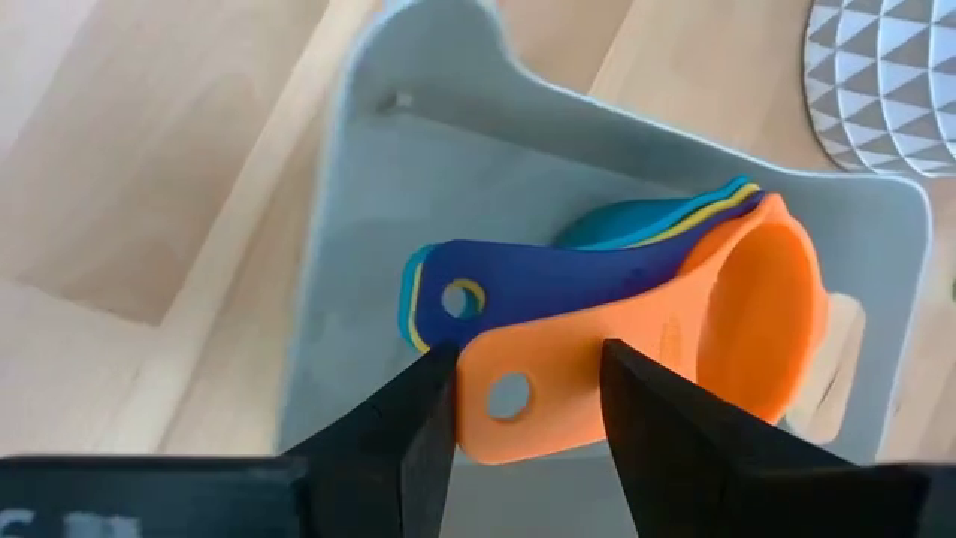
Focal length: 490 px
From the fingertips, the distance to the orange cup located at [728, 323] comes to 7.1 centimetres.
